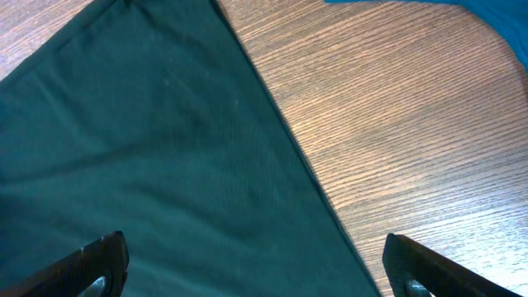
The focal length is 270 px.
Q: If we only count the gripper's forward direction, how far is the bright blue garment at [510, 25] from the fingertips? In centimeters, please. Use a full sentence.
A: The fingertips would draw even with the bright blue garment at [510, 25] after a forward move of 12.8 centimeters.
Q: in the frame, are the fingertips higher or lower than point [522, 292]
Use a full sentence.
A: In the frame, the fingertips appear higher than point [522, 292].
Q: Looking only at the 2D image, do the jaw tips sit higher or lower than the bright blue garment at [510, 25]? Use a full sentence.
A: The jaw tips are lower in the 2D image.
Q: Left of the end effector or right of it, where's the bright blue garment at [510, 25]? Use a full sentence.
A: To bring the tool in line with the bright blue garment at [510, 25], nudge it right.
